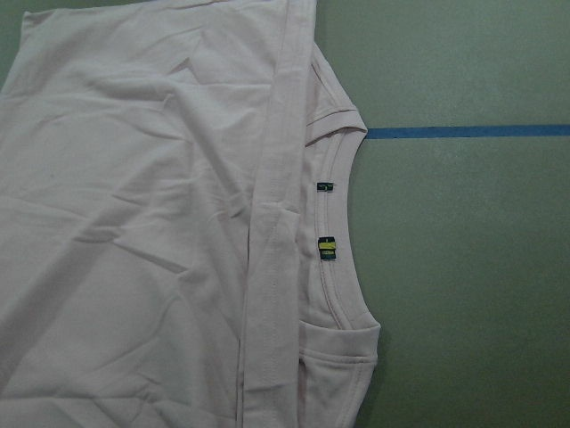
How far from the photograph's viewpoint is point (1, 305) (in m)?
0.320

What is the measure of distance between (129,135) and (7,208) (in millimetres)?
121

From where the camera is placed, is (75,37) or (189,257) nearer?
(189,257)

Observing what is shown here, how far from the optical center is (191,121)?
36.1 centimetres

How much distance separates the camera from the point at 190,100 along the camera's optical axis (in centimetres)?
36.9

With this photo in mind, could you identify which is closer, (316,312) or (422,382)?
(422,382)

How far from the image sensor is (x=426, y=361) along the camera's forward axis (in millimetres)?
261

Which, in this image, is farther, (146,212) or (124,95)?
(124,95)

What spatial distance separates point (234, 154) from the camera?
0.342 metres

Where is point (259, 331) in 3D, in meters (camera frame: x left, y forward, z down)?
(0.018, 0.282, 0.081)

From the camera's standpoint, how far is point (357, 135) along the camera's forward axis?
1.091ft

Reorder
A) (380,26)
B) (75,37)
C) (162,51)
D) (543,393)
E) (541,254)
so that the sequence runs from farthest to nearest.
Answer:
1. (75,37)
2. (162,51)
3. (380,26)
4. (541,254)
5. (543,393)

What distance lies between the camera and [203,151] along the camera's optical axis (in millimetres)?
348

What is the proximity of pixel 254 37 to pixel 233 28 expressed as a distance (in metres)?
0.026

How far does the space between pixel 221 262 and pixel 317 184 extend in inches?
3.74

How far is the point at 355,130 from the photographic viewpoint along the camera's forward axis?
334 millimetres

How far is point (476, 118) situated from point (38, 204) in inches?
14.50

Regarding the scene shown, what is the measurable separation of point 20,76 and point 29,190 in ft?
0.462

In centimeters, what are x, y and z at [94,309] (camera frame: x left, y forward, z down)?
(14.3, 30.7, 7.2)

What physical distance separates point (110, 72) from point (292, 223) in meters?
0.244

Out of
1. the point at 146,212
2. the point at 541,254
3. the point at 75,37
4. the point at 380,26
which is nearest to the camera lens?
the point at 541,254

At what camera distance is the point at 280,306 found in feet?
0.940

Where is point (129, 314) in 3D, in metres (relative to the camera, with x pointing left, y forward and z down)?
(0.115, 0.302, 0.074)
